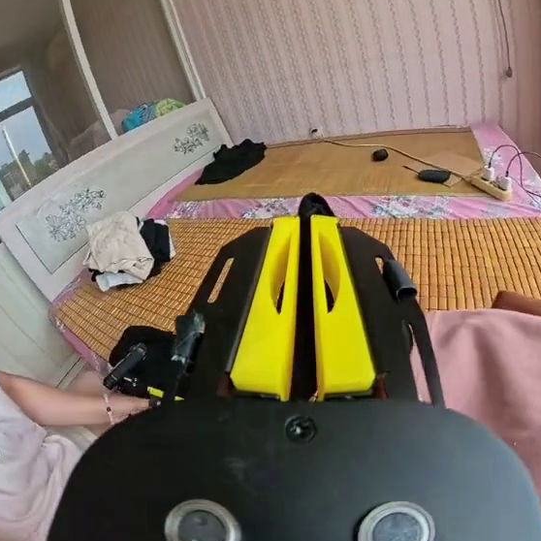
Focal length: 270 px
1. Measure the straight-line distance from the spot at pixel x=417, y=132 to the spot at pixel x=181, y=309. (in feet) Reply in plain English.
~5.2 feet
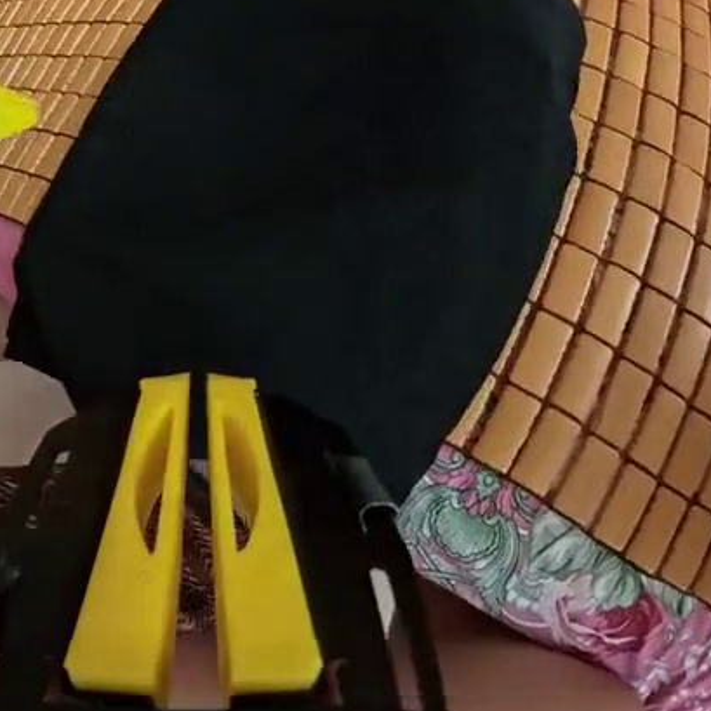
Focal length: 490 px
2. Measure the straight-line distance from the spot at pixel x=557, y=593 to the spot at pixel x=501, y=240. (in feet) Reply in plain English.
~0.5 feet
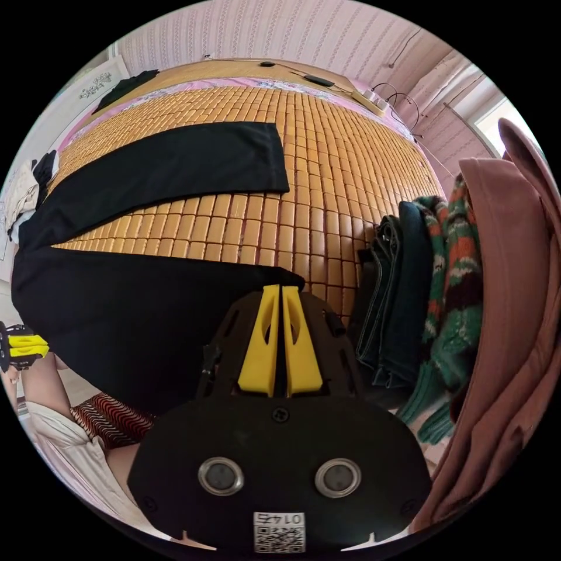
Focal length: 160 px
3. Measure the straight-line distance from the spot at pixel x=296, y=253 to the spot at pixel x=347, y=196. (in feet) Reply in plain English.
~0.5 feet
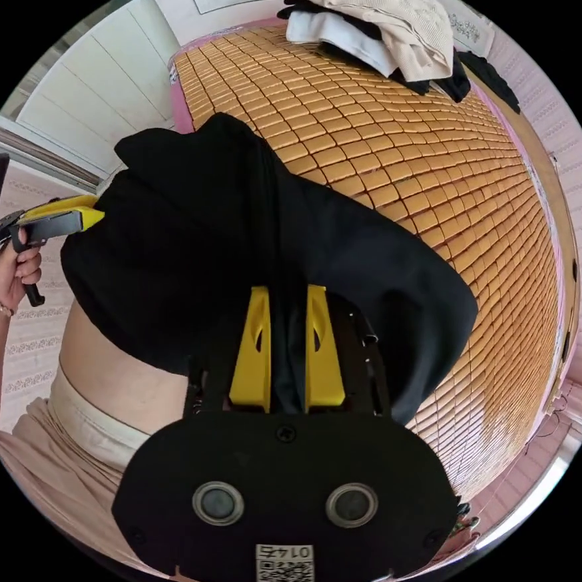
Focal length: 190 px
4. Measure the straight-line distance from the spot at pixel x=341, y=204 to the spot at pixel x=429, y=259. (in feet) Reply in plain English.
~0.3 feet
